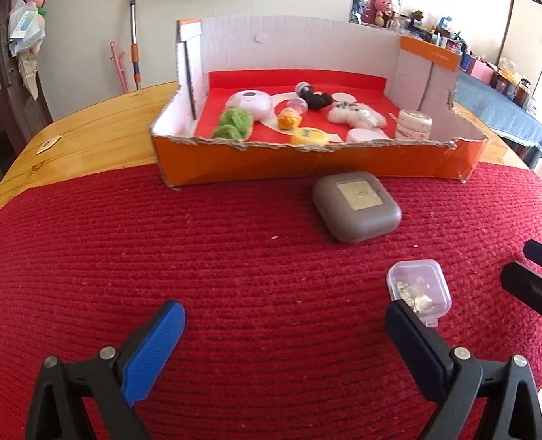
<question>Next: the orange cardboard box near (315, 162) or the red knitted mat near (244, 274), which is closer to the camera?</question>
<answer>The red knitted mat</answer>
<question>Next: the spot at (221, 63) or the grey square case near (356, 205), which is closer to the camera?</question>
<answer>The grey square case near (356, 205)</answer>
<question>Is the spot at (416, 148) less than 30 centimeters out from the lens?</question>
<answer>Yes</answer>
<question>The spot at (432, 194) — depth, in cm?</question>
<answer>Roughly 16.8 centimeters</answer>
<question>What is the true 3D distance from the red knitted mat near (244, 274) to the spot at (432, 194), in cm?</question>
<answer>Roughly 16.2 centimeters</answer>
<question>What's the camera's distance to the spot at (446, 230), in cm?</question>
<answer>Roughly 14.6 centimeters</answer>
